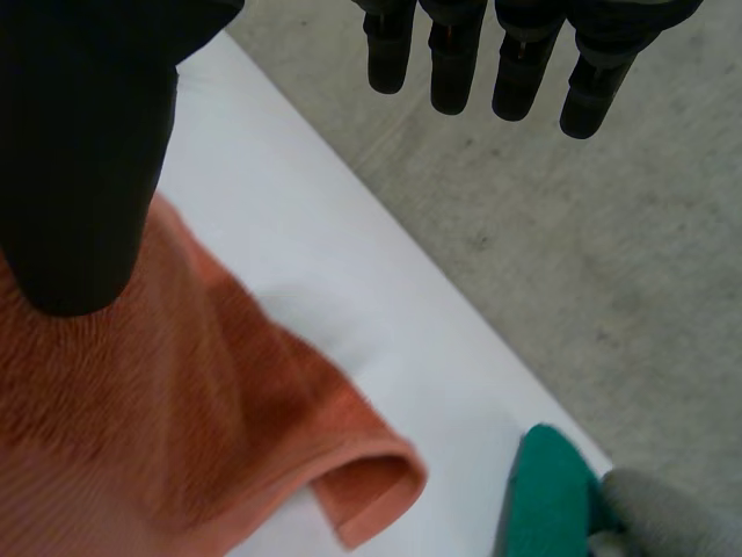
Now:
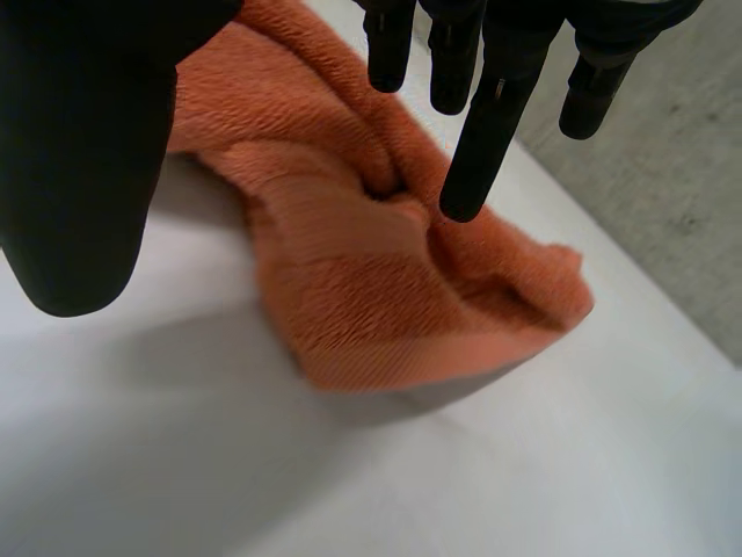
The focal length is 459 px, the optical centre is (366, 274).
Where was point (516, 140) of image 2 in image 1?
[341, 159]
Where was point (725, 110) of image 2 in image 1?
[504, 148]
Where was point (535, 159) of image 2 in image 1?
[358, 177]
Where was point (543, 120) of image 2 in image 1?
[364, 141]
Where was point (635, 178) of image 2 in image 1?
[442, 200]
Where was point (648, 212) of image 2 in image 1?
[452, 231]
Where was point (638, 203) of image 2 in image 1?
[444, 222]
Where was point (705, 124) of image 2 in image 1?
[491, 158]
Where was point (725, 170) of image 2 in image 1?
[506, 197]
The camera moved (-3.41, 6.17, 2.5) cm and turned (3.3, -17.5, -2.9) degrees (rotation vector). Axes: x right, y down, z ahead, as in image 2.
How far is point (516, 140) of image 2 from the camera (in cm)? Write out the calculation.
Match in image 1: (341, 159)
Lens distortion: small
With the camera's turn undone = (341, 159) rotated by (-3.3, 17.5, 2.9) degrees = (488, 186)
Parallax in y = 186 − 140 = 46 px
Pixels from centre = 186 − 274 = -88 px
Depth = (focal length × move down − pixels from centre × move ahead) / parallax = (459 × 6.17 − (-88) × 2.5) / 46 = (2832.03 − (-220)) / 46 = 3052.03 / 46 = 66.3 cm
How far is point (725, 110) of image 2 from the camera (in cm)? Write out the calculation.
Match in image 1: (504, 148)
Lens distortion: small
With the camera's turn undone = (504, 148) rotated by (-3.3, 17.5, 2.9) degrees = (682, 171)
Parallax in y = 171 − 110 = 61 px
Pixels from centre = 171 − 274 = -103 px
Depth = (focal length × move down − pixels from centre × move ahead) / parallax = (459 × 6.17 − (-103) × 2.5) / 61 = (2832.03 − (-257.5)) / 61 = 3089.53 / 61 = 50.6 cm
